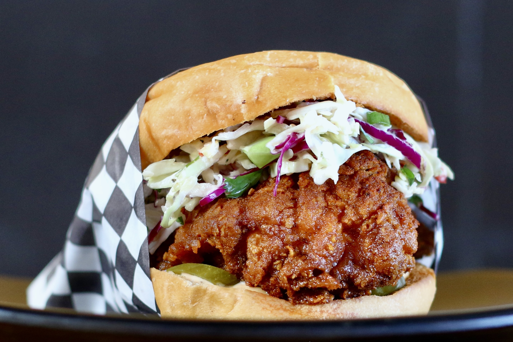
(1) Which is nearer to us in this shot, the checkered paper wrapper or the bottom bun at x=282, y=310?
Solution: the bottom bun
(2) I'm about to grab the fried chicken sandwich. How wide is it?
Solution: 11 cm
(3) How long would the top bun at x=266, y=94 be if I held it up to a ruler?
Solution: 10 cm
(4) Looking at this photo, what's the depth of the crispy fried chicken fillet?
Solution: 22 cm
